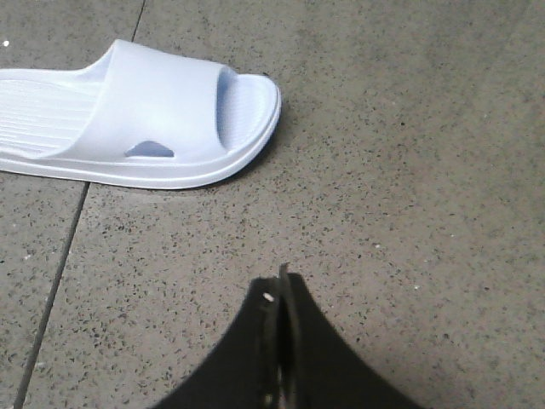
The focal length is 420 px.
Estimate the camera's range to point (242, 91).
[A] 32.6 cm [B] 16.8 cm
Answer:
A
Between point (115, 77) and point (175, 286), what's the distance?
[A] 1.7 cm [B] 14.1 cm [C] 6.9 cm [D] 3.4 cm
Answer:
B
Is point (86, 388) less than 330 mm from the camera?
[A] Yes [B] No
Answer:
A
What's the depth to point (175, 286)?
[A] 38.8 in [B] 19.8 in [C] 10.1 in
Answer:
C
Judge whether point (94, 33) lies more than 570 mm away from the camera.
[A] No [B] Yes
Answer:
A
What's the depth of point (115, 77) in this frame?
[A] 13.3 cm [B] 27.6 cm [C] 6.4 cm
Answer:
B
